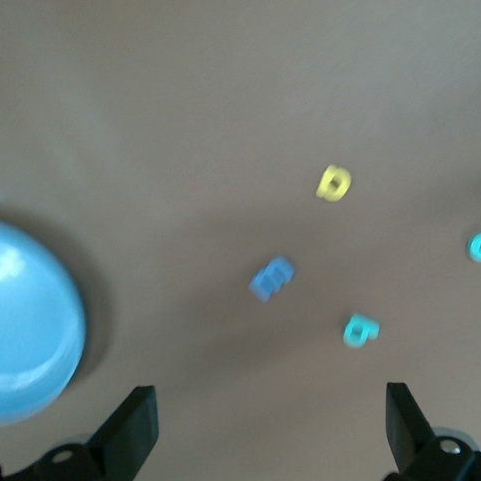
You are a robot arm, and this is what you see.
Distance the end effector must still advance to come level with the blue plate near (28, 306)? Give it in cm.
Around 20.2 cm to go.
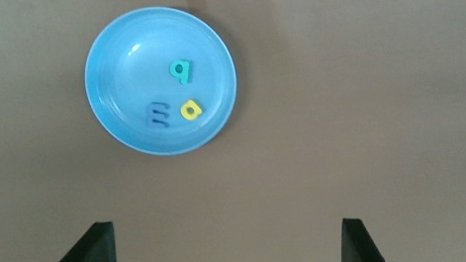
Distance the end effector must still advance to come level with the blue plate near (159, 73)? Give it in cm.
Around 36.1 cm to go.
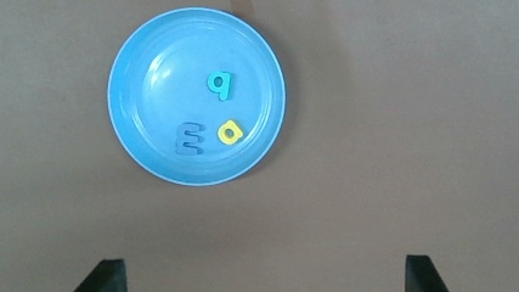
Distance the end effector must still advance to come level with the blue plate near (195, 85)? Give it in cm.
Around 38.0 cm to go.
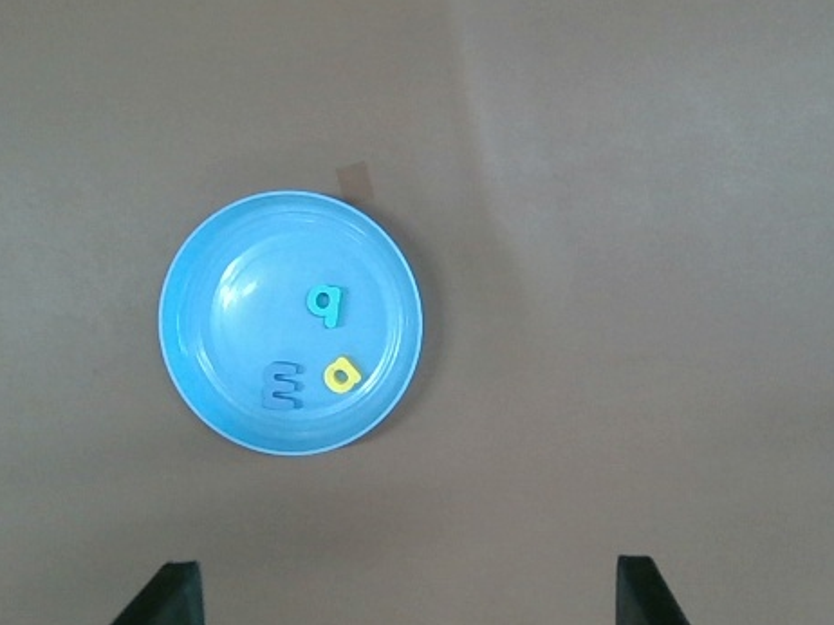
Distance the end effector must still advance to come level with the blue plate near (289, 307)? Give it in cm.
Around 38.0 cm to go.
